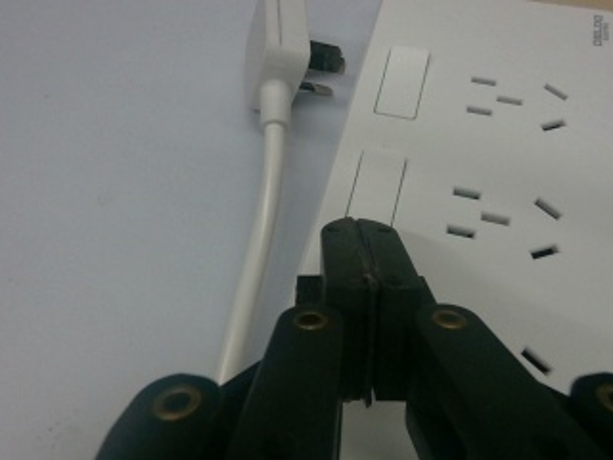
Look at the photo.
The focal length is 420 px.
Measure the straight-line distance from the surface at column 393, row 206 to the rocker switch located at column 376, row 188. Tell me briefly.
That's roughly 0.8 centimeters.
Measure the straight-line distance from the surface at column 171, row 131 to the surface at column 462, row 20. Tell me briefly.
That's roughly 12.1 centimeters.
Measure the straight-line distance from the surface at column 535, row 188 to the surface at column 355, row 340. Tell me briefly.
That's roughly 8.4 centimeters.
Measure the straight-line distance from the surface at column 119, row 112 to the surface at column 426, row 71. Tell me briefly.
That's roughly 12.8 centimeters.
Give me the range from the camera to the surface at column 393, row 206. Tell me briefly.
Looks like 12.4 centimeters.
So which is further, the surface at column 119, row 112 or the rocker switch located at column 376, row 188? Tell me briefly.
The farther one is the surface at column 119, row 112.
